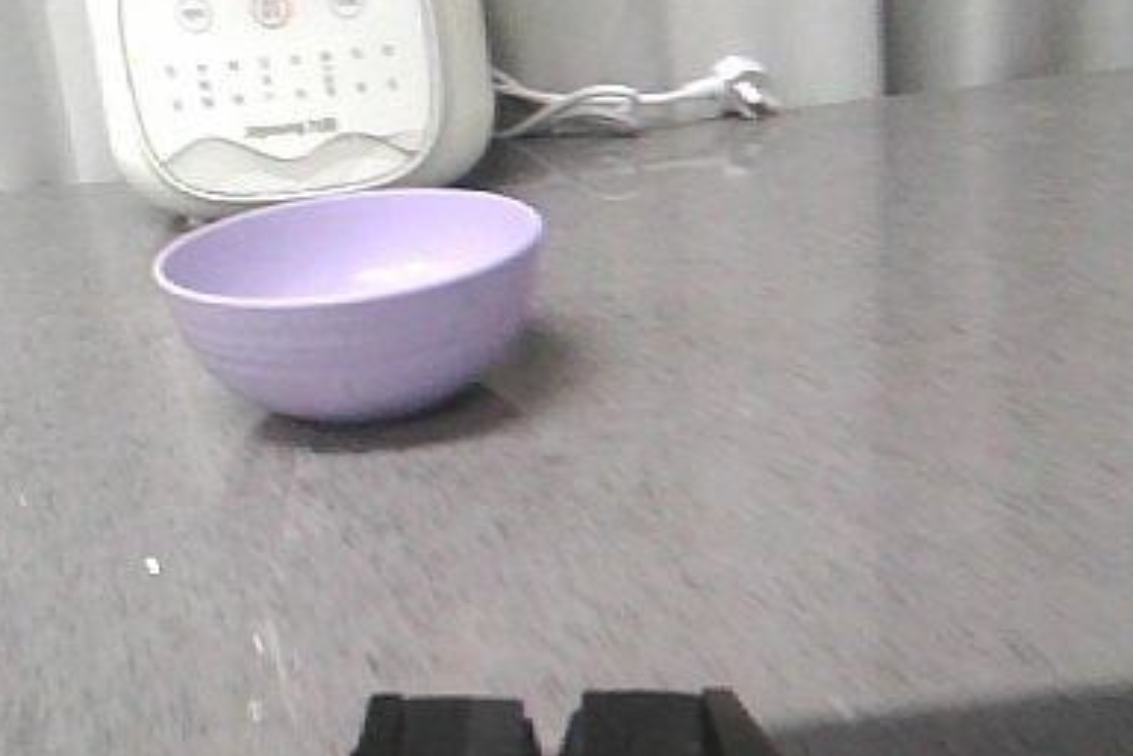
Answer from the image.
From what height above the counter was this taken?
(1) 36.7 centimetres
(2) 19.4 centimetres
2
